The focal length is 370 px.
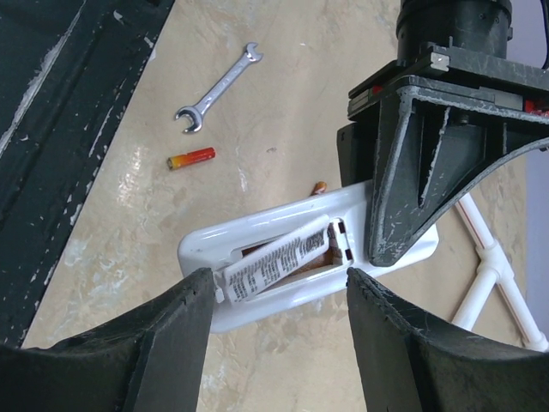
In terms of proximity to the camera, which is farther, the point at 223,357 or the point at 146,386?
the point at 223,357

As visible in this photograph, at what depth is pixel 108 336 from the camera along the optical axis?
0.079m

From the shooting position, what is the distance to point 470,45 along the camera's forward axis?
181 millimetres

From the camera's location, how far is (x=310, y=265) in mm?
178

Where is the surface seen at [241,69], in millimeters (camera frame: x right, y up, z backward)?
(-34, 140, -384)

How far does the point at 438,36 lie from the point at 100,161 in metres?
0.254

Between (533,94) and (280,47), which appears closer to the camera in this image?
(533,94)

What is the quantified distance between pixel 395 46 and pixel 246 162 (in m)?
0.333

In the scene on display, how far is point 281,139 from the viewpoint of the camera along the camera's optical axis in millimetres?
400

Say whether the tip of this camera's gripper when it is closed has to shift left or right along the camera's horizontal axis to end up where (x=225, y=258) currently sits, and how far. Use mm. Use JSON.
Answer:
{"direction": "left", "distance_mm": 24}

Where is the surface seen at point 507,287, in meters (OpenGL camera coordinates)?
(0.364, -0.127, -0.565)

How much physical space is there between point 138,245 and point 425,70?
0.794ft

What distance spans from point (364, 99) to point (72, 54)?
24.1cm

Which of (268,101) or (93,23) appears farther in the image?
(268,101)

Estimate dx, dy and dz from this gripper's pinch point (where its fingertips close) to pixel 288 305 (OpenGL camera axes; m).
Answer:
(0.004, -0.018, -0.026)

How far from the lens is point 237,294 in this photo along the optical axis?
163 millimetres

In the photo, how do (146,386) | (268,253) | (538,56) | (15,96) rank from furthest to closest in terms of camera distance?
(538,56) > (15,96) > (268,253) > (146,386)

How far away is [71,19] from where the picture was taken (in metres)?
0.304

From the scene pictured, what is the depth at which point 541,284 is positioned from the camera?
0.656m

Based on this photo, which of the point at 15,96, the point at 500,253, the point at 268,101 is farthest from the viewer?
the point at 500,253

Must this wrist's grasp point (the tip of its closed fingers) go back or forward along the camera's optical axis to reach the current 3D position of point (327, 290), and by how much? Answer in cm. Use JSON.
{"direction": "forward", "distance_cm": 3.0}

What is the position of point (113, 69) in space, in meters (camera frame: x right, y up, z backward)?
(-0.135, 0.115, -0.317)

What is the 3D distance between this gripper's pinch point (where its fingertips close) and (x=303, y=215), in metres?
0.039

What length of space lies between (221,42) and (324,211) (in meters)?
0.272

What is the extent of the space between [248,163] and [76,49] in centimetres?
17.2

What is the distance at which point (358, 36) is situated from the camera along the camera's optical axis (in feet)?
1.648

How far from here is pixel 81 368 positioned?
51 millimetres
